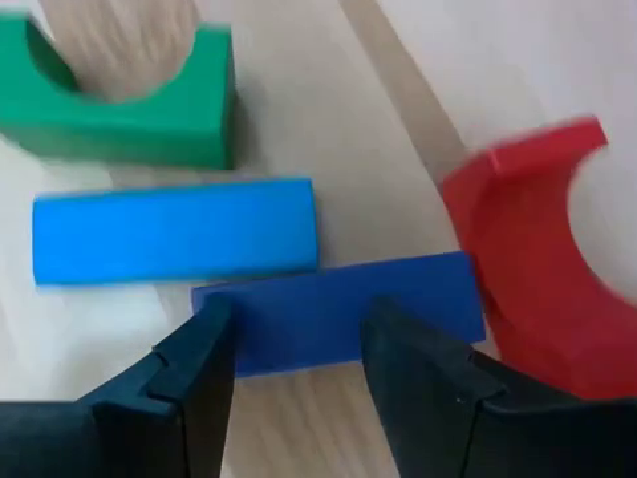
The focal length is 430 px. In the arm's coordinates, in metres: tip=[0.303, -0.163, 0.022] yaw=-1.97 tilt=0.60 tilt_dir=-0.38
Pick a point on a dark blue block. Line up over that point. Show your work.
Dark blue block: pixel (303, 311)
Going straight down, the gripper lands at: (296, 317)
Gap right in the picture ~ 0.002 m
Gap up in the picture ~ 0.001 m
Picture right, in the arm's axes = (cos(yaw), sin(yaw)) = (cos(-1.97), sin(-1.97)) = (-0.389, -0.921)
Picture up, in the arm's axes = (-sin(yaw), cos(yaw)) = (0.921, -0.389)
Move = gap right * picture right + gap up * picture up = 0.002 * (-0.389, -0.921) + 0.001 * (0.921, -0.389) = (0.000, -0.002) m
Goal = tip + move = (0.303, -0.163) + (0.000, -0.002) = (0.303, -0.165) m
Length of the move = sqrt(0.000**2 + (-0.002)**2) = 0.002 m
Lined up to begin with (within 0.02 m)? 0.002 < 0.02, so yes
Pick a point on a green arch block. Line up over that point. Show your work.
Green arch block: pixel (165, 128)
Going straight down, the gripper lands at: (296, 317)
Gap right in the picture ~ -0.031 m
Gap up in the picture ~ 0.043 m
Picture right, in the arm's axes = (cos(yaw), sin(yaw)) = (cos(-1.97), sin(-1.97)) = (-0.389, -0.921)
Picture up, in the arm's axes = (-sin(yaw), cos(yaw)) = (0.921, -0.389)
Move = gap right * picture right + gap up * picture up = -0.031 * (-0.389, -0.921) + 0.043 * (0.921, -0.389) = (0.052, 0.012) m
Goal = tip + move = (0.303, -0.163) + (0.052, 0.012) = (0.355, -0.151) m
Length of the move = sqrt(0.052**2 + 0.012**2) = 0.053 m
Lined up to begin with (within 0.02 m)? 0.053 >= 0.02, so no
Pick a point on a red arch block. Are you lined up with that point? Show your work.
Red arch block: pixel (592, 344)
Going straight down, the gripper lands at: (296, 317)
Gap right in the picture ~ 0.073 m
Gap up in the picture ~ -0.007 m
Picture right, in the arm's axes = (cos(yaw), sin(yaw)) = (cos(-1.97), sin(-1.97)) = (-0.389, -0.921)
Picture up, in the arm's axes = (-sin(yaw), cos(yaw)) = (0.921, -0.389)
Move = gap right * picture right + gap up * picture up = 0.073 * (-0.389, -0.921) + (-0.007) * (0.921, -0.389) = (-0.035, -0.065) m
Goal = tip + move = (0.303, -0.163) + (-0.035, -0.065) = (0.268, -0.228) m
Length of the move = sqrt((-0.035)**2 + (-0.065)**2) = 0.074 m
Lined up (within 0.02 m)? 0.074 >= 0.02, so no
